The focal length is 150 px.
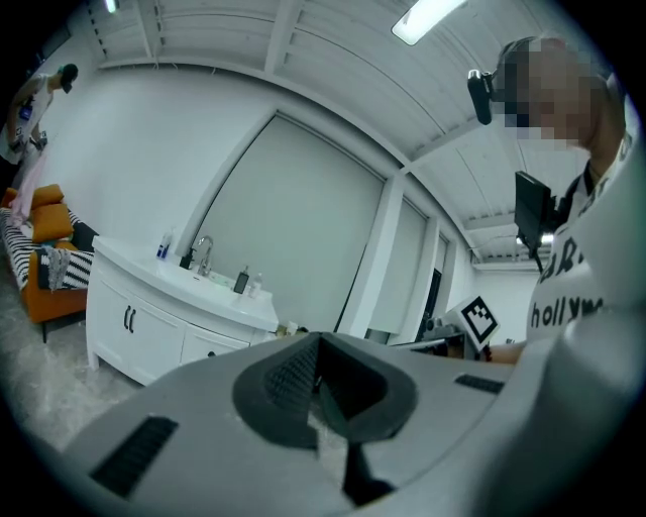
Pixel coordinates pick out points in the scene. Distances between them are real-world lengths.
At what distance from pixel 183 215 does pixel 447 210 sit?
321.4 cm

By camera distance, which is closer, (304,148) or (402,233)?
(304,148)

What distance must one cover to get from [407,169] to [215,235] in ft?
7.39

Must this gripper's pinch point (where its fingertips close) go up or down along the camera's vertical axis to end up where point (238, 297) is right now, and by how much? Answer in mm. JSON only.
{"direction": "down", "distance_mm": 176}

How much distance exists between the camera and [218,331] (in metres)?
0.55

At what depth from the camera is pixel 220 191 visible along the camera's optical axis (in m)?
1.11

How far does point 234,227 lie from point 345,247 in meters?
1.08

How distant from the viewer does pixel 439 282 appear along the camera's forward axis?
2392 mm

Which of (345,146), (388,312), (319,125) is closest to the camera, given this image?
(319,125)

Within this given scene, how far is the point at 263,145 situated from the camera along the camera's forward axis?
4.117 ft

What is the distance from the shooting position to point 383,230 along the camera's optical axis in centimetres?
155.9

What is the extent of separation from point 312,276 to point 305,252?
0.760 ft

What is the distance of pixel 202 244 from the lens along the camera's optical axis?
41.75 inches

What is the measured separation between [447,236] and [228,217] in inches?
133.59

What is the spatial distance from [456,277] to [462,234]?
32.45 inches

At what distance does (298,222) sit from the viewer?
1.39 m

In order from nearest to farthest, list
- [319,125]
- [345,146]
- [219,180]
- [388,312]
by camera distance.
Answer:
[219,180]
[319,125]
[345,146]
[388,312]

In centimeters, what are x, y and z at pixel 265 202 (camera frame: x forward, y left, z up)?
(127.1, 50.1, 50.2)

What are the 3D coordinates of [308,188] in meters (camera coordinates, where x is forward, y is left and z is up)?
(1.425, 0.135, 0.697)

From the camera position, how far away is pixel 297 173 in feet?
4.54

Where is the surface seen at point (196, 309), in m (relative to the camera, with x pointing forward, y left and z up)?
(0.513, 0.525, -0.213)

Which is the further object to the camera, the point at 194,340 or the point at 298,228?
the point at 298,228

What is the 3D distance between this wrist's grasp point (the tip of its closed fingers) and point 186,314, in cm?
72.0

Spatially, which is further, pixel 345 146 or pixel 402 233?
pixel 402 233

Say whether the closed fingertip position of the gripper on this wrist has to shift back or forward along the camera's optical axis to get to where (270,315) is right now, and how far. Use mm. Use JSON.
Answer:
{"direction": "forward", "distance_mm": 563}

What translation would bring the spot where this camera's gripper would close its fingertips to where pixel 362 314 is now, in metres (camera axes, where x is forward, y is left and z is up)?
(1.309, -0.393, -0.498)

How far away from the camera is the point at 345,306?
62.02 inches
